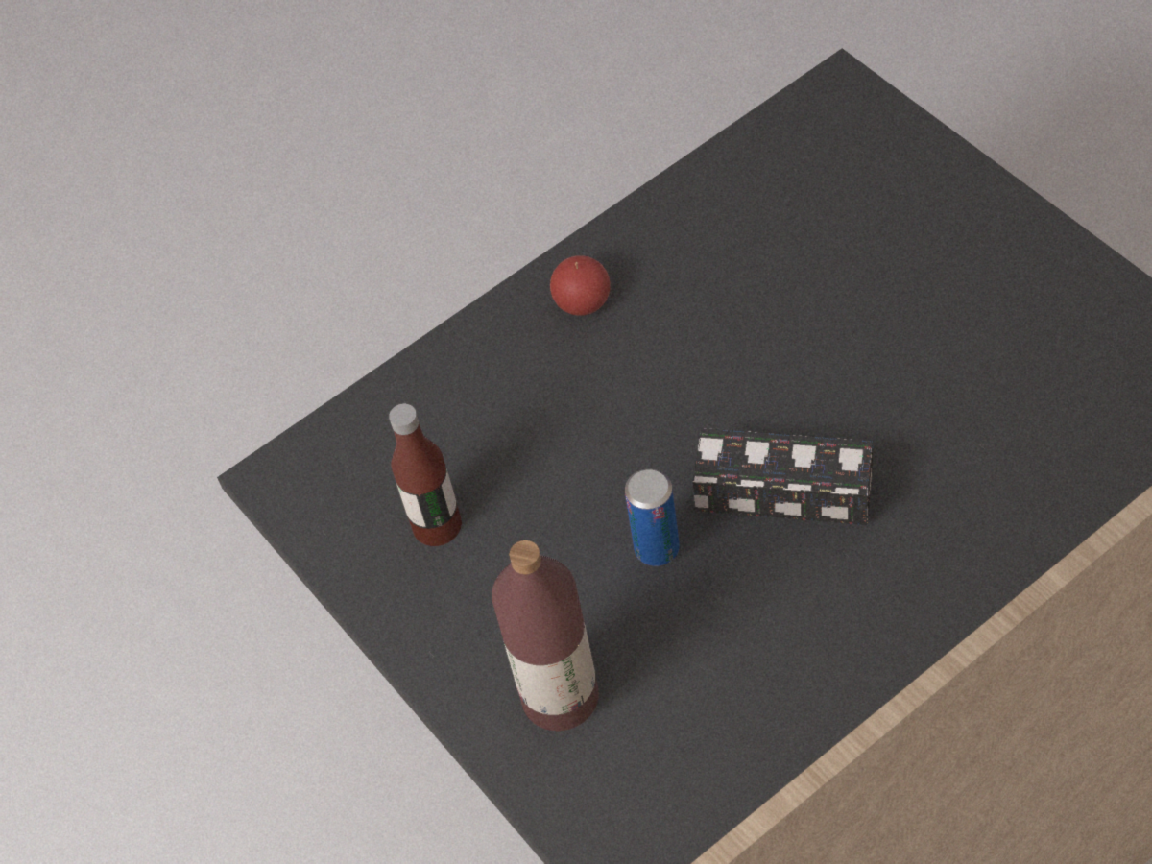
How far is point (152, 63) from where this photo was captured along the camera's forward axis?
385.3 centimetres

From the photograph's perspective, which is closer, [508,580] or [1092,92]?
[508,580]

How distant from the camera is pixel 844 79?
2.73 m

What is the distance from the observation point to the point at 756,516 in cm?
235.2

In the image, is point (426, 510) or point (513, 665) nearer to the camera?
point (513, 665)

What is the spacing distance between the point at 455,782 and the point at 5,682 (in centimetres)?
74.4

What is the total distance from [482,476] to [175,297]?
1.27 meters

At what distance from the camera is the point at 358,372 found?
3.37 metres

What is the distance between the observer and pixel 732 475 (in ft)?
7.58

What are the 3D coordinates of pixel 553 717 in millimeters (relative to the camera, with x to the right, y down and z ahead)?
(-25, 314, 2196)

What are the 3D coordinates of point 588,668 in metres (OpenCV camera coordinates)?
(0.014, 0.257, 2.165)

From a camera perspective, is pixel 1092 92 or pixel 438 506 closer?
pixel 438 506

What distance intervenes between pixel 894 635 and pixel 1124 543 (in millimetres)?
498

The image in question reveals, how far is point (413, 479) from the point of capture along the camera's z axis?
89.03 inches

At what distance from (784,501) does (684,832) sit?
0.41 metres

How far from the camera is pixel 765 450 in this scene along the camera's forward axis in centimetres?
232.6

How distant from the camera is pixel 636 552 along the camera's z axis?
2323mm
